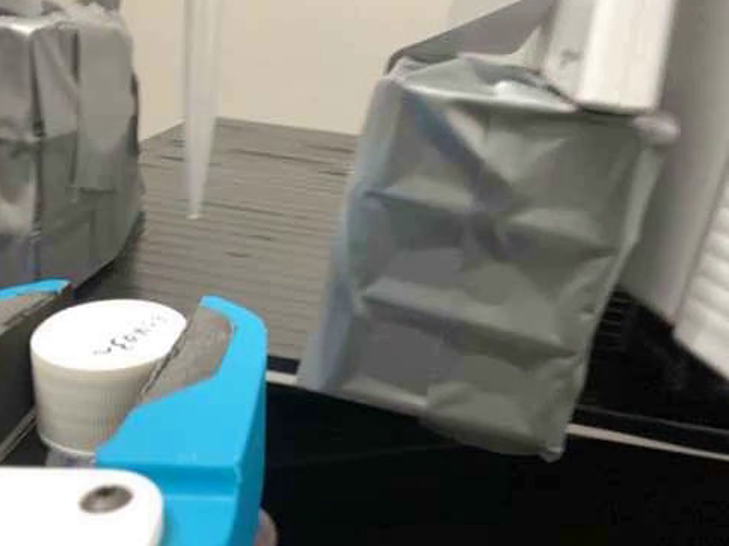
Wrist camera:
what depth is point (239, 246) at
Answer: ~36.5 cm
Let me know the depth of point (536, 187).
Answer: ~19.7 cm
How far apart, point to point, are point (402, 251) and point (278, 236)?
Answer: ~19.1 cm
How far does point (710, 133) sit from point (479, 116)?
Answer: ~7.8 cm
